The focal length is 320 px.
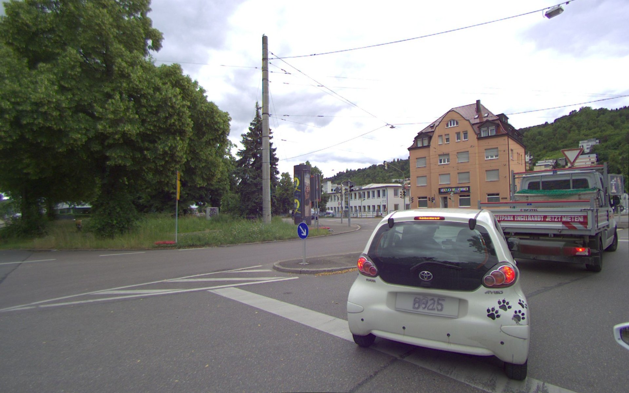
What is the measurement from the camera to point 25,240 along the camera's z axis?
746 inches

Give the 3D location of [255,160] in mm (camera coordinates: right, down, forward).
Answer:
(-6047, -3576, 31610)

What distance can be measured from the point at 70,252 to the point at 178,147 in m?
6.28

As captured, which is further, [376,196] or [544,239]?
[376,196]

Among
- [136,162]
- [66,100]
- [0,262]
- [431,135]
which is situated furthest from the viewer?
[431,135]

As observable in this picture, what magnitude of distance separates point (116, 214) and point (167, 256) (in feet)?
27.7

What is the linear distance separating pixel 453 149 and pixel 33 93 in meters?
52.0

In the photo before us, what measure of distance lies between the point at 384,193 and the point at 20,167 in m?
61.9

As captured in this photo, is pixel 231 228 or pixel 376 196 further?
pixel 376 196

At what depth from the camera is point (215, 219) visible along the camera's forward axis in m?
29.2

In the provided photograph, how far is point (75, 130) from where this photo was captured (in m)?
13.9

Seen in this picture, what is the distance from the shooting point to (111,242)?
14785 millimetres

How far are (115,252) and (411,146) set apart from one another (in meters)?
52.6

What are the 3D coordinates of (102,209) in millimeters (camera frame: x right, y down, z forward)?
(-11187, 507, 16822)

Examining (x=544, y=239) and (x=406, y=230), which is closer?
(x=406, y=230)

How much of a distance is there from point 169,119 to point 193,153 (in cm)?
384

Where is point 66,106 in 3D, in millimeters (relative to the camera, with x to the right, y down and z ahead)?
(-11141, -3932, 14344)

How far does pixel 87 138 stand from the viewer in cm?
1465

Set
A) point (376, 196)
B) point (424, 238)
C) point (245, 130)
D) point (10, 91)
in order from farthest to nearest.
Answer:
point (376, 196)
point (245, 130)
point (10, 91)
point (424, 238)

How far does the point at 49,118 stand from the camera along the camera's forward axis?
13.0m

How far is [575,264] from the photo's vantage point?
6498 mm

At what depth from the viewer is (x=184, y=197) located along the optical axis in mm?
35043

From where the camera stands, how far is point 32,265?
8.83 metres
